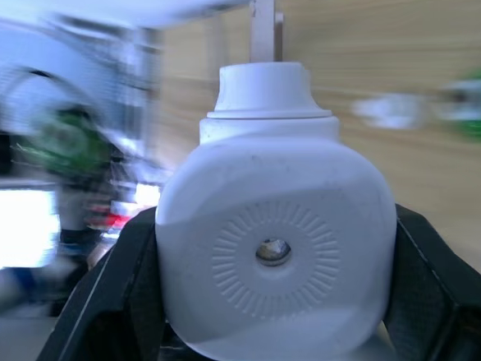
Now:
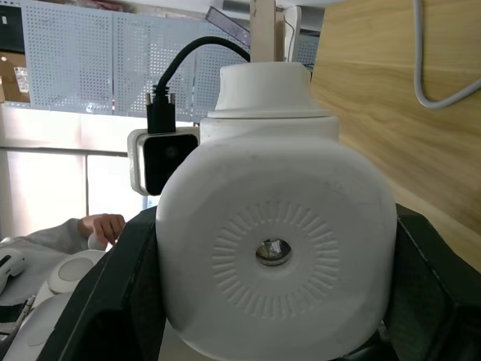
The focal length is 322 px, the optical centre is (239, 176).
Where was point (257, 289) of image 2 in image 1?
moved
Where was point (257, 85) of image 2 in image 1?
moved
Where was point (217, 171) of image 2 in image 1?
moved
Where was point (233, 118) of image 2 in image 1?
moved
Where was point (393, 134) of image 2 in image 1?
hidden
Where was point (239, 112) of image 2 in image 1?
moved
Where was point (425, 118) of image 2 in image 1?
hidden
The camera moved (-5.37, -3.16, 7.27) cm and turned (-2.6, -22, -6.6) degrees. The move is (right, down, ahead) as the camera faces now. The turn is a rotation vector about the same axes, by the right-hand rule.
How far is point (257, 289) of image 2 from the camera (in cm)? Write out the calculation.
Same point in image 1: it moved, so can't triangulate
Depth ≈ 7.8 cm
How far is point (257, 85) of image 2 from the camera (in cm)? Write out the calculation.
Same point in image 1: it moved, so can't triangulate
Depth ≈ 7.7 cm
